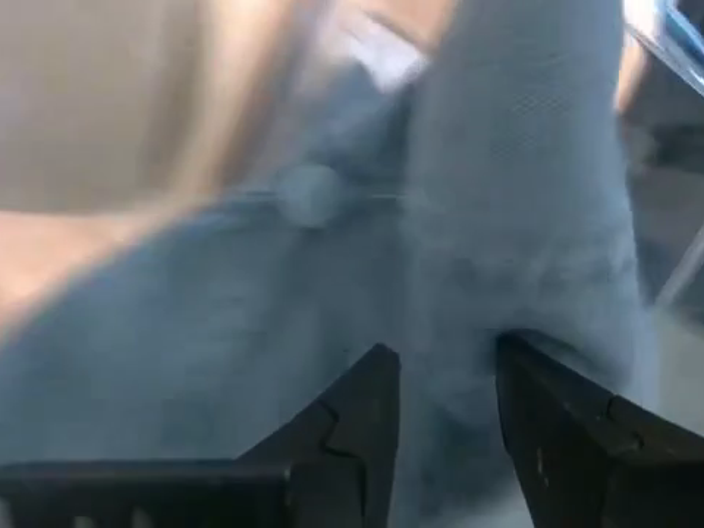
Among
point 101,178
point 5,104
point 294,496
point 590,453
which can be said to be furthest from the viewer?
point 101,178

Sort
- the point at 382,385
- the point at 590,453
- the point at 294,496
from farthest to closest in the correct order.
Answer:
1. the point at 382,385
2. the point at 590,453
3. the point at 294,496

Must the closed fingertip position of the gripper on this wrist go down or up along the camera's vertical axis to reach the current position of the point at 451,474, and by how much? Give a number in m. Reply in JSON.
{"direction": "down", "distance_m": 0.028}

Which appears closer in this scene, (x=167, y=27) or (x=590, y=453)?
(x=590, y=453)

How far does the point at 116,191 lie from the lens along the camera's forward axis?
0.228 meters

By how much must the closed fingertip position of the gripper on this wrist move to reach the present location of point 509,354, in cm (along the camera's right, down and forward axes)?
(1.0, -0.2, -1.5)

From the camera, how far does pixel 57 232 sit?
230 millimetres

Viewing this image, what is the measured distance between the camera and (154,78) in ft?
0.704

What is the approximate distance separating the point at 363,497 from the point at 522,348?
49 mm

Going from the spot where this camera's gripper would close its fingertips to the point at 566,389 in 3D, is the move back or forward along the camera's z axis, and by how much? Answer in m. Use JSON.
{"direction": "back", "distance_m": 0.034}

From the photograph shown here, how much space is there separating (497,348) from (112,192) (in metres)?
0.196

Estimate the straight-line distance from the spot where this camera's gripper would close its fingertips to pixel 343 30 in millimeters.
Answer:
168

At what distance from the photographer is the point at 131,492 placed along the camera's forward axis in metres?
0.037

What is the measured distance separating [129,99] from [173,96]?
1.8 centimetres

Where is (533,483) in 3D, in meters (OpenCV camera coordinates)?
(0.032, 0.039, 0.081)

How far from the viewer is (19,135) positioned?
0.207 meters

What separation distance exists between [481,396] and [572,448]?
1.53 inches

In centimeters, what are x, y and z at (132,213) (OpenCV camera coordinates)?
(-10.1, -2.3, 23.1)

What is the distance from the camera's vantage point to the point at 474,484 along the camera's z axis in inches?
4.12

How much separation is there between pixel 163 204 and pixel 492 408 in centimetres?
18.4

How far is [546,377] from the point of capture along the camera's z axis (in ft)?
0.257

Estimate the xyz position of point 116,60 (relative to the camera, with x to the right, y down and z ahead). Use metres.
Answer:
(-0.098, -0.085, 0.208)

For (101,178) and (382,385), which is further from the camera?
(101,178)

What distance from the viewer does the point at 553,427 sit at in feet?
0.235

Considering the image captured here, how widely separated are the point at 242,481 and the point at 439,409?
0.254ft

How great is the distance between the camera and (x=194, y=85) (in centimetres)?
21.7

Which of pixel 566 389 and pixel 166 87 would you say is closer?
pixel 566 389
